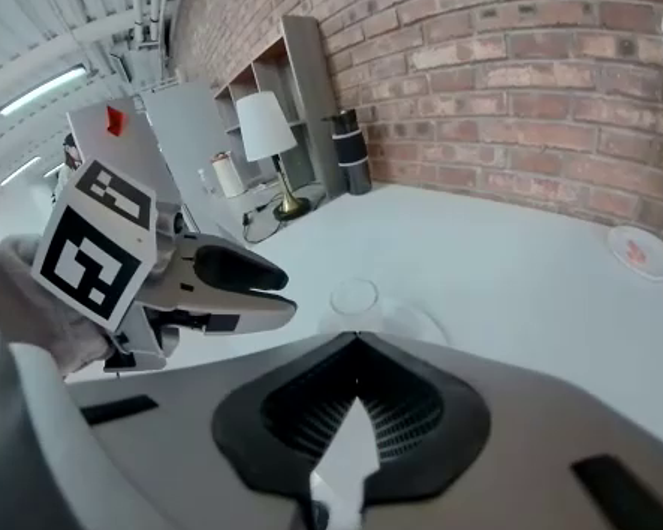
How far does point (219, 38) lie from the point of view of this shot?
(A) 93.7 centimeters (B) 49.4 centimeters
A

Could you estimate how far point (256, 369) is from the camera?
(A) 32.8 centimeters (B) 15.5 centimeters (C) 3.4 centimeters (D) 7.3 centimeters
D

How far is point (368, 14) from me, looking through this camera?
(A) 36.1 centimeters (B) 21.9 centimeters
A

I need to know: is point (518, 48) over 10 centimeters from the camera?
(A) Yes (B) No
A

